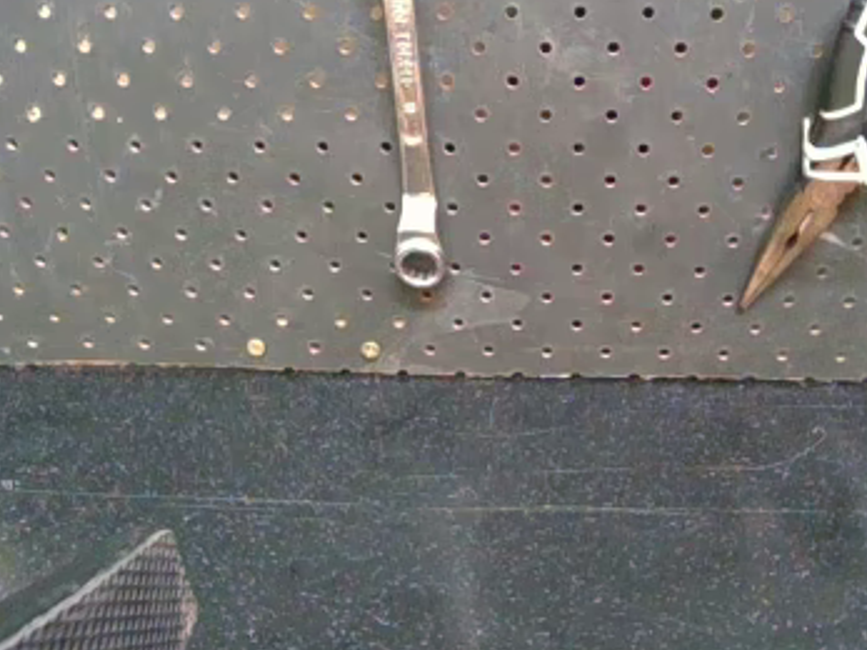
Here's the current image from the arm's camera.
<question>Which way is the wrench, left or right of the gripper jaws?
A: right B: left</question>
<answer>B: left</answer>
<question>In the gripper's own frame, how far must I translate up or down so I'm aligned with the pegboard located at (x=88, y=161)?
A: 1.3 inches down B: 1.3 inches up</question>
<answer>A: 1.3 inches down</answer>
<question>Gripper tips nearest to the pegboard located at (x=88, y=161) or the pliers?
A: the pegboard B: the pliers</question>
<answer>B: the pliers</answer>
